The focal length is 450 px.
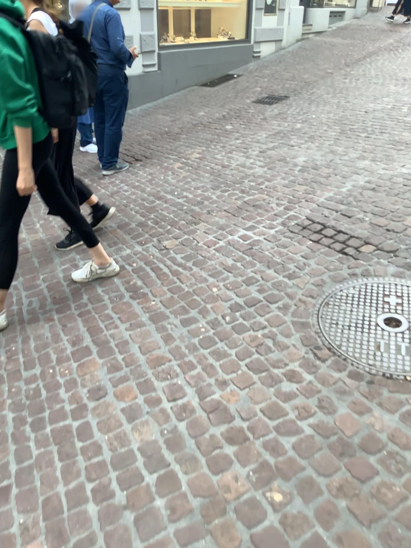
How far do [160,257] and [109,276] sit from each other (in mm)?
380

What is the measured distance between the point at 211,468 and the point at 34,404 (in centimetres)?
84

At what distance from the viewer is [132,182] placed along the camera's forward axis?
169 inches

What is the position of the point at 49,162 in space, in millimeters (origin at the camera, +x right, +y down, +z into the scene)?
(-772, -523, 2248)

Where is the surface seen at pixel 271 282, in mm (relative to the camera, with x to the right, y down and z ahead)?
(385, 83, 2592)

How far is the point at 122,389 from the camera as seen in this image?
1962 mm

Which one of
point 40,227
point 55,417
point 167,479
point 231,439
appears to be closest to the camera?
point 167,479

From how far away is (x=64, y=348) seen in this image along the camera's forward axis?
2.24m

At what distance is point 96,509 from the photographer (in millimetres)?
1503

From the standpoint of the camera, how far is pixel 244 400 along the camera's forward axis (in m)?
1.86

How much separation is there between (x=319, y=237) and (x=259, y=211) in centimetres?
59

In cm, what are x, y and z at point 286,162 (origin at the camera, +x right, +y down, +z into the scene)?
(78, -100, 428)

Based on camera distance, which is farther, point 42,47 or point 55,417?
point 42,47

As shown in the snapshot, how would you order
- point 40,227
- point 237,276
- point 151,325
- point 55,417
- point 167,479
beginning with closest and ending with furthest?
point 167,479 → point 55,417 → point 151,325 → point 237,276 → point 40,227

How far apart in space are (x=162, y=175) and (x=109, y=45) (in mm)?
1213

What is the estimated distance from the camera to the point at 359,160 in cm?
412

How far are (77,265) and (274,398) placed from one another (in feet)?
5.21

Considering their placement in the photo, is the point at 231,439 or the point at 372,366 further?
the point at 372,366

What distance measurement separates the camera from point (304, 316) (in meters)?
2.31

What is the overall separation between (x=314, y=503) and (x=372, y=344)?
864 millimetres

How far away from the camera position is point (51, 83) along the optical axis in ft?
6.69

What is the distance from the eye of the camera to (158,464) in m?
1.63

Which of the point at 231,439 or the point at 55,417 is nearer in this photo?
the point at 231,439
